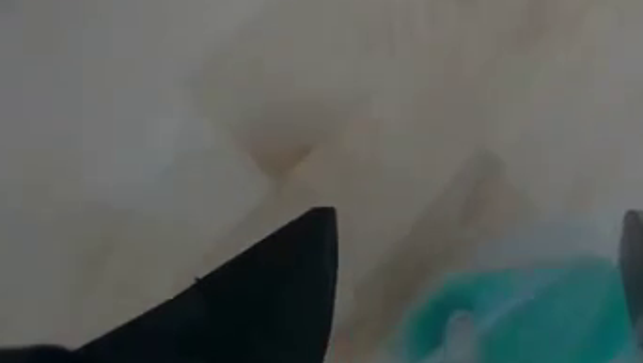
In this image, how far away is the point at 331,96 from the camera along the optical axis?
0.201 meters

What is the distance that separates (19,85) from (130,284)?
60 millimetres

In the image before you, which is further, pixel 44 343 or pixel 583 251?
pixel 583 251

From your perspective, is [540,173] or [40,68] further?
[540,173]

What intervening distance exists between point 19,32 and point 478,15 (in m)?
0.150

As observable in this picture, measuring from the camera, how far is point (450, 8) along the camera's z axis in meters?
0.219

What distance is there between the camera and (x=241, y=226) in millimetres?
189

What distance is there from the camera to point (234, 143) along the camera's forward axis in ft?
0.622

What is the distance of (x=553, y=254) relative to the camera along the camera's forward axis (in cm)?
22.8

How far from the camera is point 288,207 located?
0.194 m

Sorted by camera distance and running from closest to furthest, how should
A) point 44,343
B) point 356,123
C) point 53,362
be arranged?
1. point 53,362
2. point 44,343
3. point 356,123

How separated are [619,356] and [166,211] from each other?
180 millimetres

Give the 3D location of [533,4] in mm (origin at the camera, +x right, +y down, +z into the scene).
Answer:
(85, -71, 233)

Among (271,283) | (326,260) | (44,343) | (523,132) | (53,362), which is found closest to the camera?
(53,362)

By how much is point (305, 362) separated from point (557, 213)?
168mm

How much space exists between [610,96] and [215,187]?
16.8 centimetres

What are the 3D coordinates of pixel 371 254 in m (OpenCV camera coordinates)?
(0.017, 0.024, 0.202)

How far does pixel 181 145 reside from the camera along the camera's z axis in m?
0.185

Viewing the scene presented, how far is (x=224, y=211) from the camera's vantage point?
188 mm

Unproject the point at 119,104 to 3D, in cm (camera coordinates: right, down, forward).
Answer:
(-5.5, -2.2, 17.9)

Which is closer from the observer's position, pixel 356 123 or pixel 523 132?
pixel 356 123

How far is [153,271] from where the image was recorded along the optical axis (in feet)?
0.591

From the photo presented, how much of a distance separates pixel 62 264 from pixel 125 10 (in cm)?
7.1
